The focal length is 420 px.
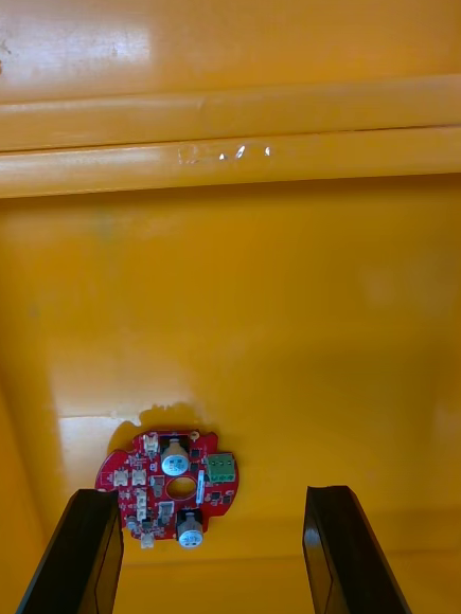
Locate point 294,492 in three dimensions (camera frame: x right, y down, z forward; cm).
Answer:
(4.2, 12.5, 27.9)

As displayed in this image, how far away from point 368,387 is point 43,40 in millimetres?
245

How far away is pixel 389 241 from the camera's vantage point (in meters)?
0.218

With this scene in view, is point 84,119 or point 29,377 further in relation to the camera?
point 29,377

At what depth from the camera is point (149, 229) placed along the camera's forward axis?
21.2cm

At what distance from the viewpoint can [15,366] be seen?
0.239m

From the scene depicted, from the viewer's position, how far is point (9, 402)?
0.812 feet

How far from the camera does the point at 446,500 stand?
0.939 feet

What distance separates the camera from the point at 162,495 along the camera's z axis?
263 millimetres

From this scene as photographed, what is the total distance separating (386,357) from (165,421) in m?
0.137

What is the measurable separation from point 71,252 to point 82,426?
11.0cm

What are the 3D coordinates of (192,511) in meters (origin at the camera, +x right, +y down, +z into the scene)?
(-0.025, 0.134, 0.271)

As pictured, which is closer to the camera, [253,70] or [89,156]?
[89,156]

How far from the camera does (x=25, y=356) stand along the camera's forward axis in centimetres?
23.7

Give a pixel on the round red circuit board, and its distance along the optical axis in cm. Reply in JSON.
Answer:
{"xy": [169, 487], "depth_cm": 26.4}

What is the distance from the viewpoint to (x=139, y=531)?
27.0 cm

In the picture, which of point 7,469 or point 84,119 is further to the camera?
point 7,469

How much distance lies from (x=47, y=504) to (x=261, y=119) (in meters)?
0.277
